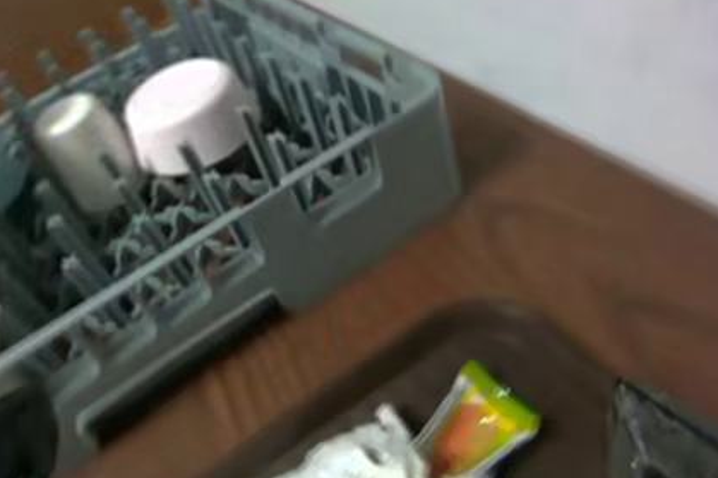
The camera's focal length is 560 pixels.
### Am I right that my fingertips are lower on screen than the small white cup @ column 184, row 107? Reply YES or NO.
YES

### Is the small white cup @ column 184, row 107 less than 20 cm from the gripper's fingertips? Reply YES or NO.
NO

